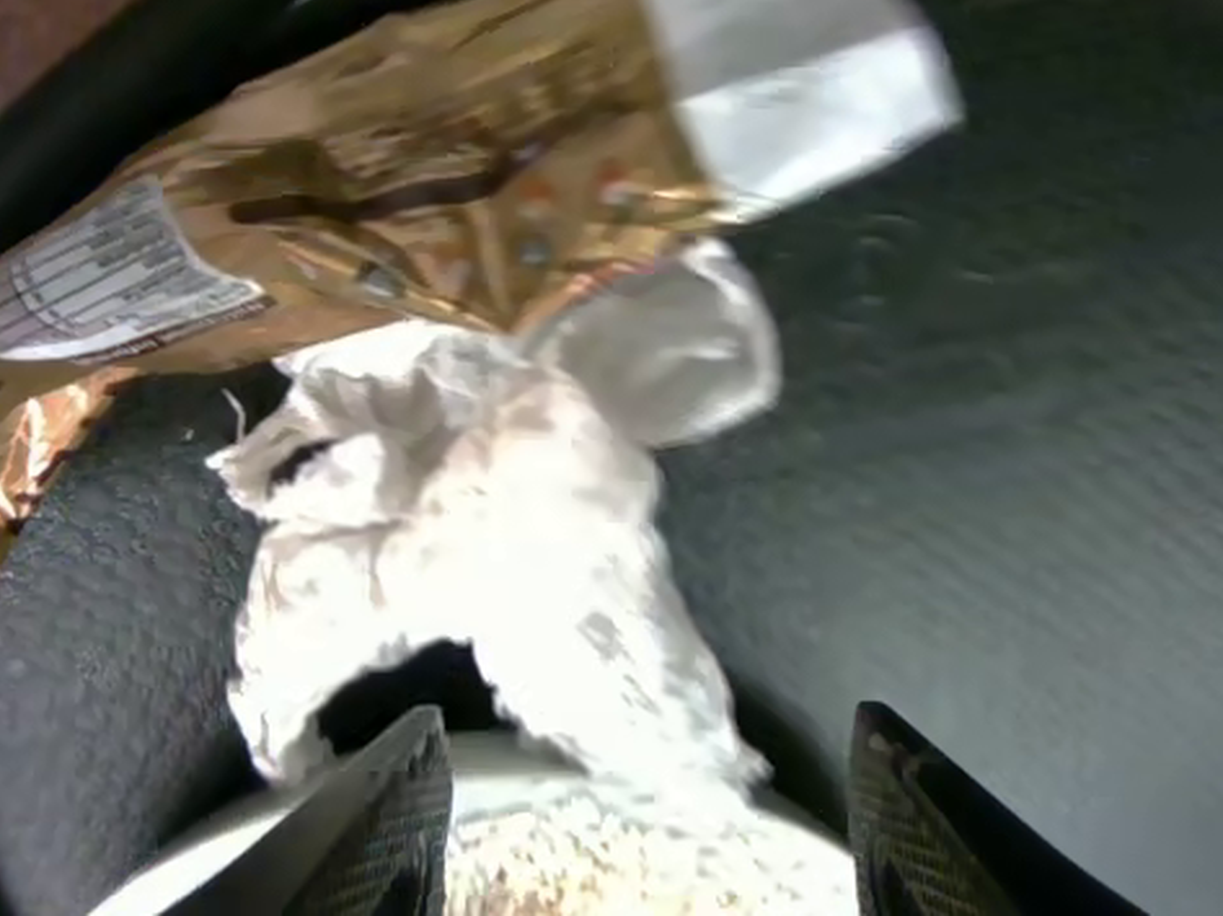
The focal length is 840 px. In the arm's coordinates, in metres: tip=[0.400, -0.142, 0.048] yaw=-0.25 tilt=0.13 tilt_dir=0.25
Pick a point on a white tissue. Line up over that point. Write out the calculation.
White tissue: at (461, 531)
Going straight down, the gripper lands at: (629, 612)
Error right in the picture: about -0.024 m
Error up in the picture: about 0.012 m
Picture right, in the arm's axes = (cos(yaw), sin(yaw)) = (cos(-0.25), sin(-0.25)) = (0.969, -0.247)
Picture up, in the arm's axes = (-sin(yaw), cos(yaw)) = (0.247, 0.969)
Move = error right * picture right + error up * picture up = -0.024 * (0.969, -0.247) + 0.012 * (0.247, 0.969) = (-0.020, 0.018) m
Target = tip + move = (0.400, -0.142) + (-0.020, 0.018) = (0.380, -0.124) m
Length of the move = sqrt((-0.020)^2 + 0.018^2) = 0.027 m
Already lined up (within 0.02 m)? 0.027 >= 0.02, so no
